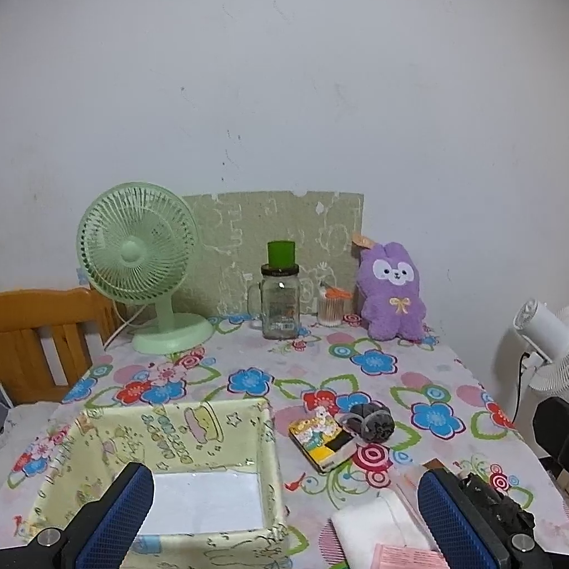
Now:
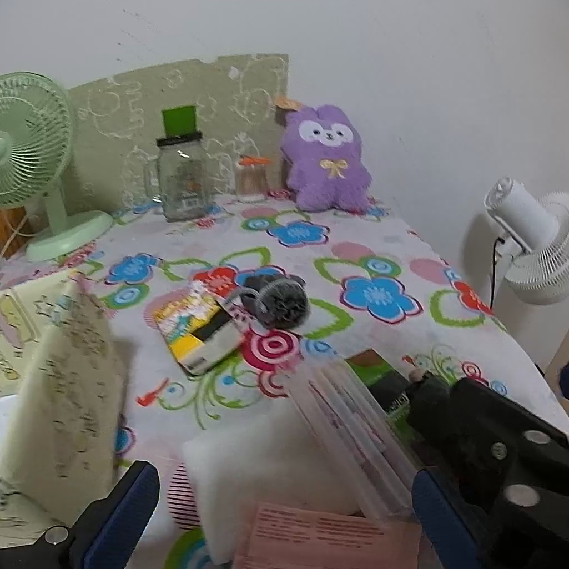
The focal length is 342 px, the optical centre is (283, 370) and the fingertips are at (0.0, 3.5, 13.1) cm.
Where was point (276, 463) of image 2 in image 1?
[389, 524]
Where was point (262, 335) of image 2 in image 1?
[363, 446]
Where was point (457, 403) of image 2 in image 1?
[489, 490]
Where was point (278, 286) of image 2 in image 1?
[378, 415]
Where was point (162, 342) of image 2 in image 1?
[296, 447]
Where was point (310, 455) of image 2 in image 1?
[407, 519]
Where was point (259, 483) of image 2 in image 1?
[381, 535]
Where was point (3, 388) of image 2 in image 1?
[171, 468]
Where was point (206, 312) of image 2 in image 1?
[333, 431]
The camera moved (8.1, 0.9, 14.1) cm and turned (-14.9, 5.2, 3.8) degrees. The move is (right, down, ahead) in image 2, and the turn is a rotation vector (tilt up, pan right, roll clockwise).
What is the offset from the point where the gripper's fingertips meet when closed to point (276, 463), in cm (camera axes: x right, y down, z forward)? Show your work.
Same point in image 1: (389, 524)
Lens distortion: too large to triangulate
Depth ≈ 17.4 cm
Right of the camera ≈ -0.4 cm
Down from the camera ≈ 4.9 cm
From the fingertips = (right, down, depth) - fingertips = (-0.4, 4.9, 17.4) - (0.0, 3.5, 13.1) = (-0.4, 1.4, 4.3) cm
Is that point where the fingertips would close? no
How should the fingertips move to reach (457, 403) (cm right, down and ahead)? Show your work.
Same point in image 1: (489, 490)
Lens distortion: too large to triangulate
Depth ≈ 11.1 cm
Right of the camera ≈ 6.2 cm
Down from the camera ≈ 1.2 cm
From the fingertips = (right, down, depth) - fingertips = (6.2, 1.2, 11.1) - (0.0, 3.5, 13.1) = (6.2, -2.3, -2.0) cm
Is that point where the fingertips would close? no
